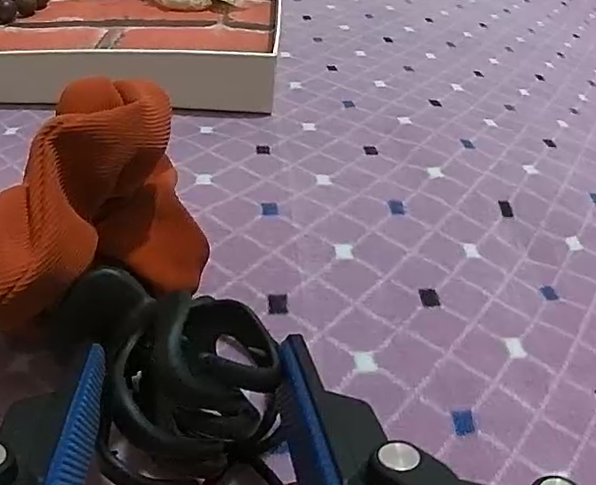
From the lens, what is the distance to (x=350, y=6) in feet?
1.47

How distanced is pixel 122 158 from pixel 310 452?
0.08 meters

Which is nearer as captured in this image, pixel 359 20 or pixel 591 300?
pixel 591 300

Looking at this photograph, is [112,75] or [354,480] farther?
[112,75]

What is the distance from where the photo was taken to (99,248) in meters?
0.14

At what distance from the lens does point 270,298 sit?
186 mm

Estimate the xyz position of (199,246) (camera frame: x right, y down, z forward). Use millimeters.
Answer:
(-29, 1, 161)

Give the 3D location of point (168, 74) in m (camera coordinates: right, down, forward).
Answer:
(-0.067, -0.090, 0.280)

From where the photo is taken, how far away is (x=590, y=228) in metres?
0.23

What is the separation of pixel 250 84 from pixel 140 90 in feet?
0.52

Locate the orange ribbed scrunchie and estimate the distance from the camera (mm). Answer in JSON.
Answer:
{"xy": [52, 222], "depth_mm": 112}

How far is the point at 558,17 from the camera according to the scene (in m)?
0.50

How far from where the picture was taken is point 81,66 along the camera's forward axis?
274mm

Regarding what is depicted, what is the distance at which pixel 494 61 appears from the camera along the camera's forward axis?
38.1 centimetres

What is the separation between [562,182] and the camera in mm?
256

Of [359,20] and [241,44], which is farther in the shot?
[359,20]

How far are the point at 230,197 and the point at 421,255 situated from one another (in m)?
0.08

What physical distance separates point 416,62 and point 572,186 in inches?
6.13
